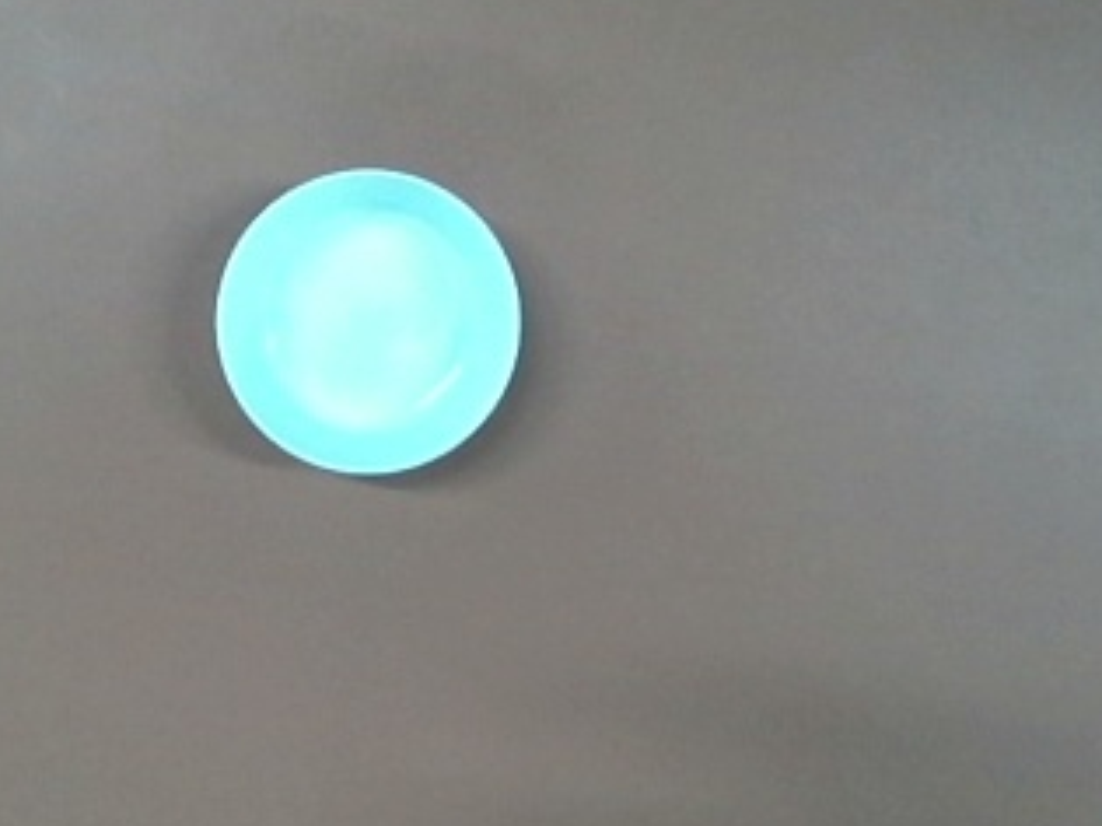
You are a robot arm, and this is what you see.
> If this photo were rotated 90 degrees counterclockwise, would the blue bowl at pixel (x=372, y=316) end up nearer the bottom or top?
bottom
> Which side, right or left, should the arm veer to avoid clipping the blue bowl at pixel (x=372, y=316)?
right
